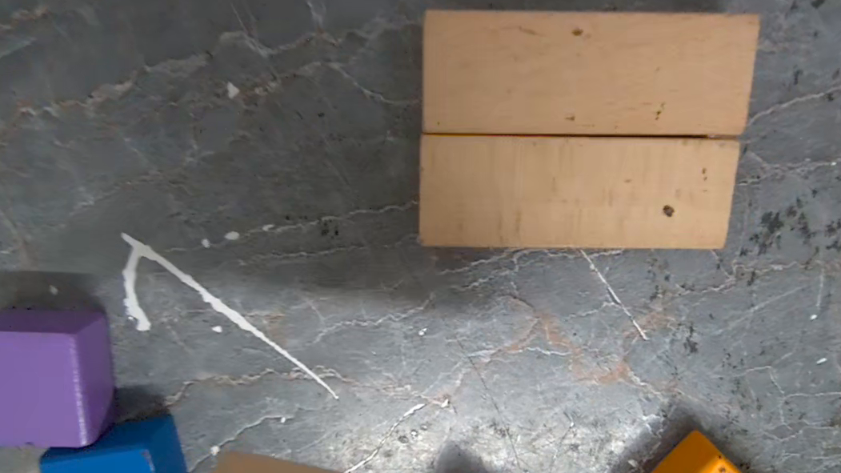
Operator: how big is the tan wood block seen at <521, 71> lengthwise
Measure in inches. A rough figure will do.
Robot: 3 inches
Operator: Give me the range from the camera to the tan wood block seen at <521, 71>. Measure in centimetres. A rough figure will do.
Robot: 12 centimetres
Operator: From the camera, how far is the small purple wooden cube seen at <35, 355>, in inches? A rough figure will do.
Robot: 5 inches
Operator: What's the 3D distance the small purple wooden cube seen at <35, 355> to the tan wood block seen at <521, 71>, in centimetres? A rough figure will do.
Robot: 13 centimetres
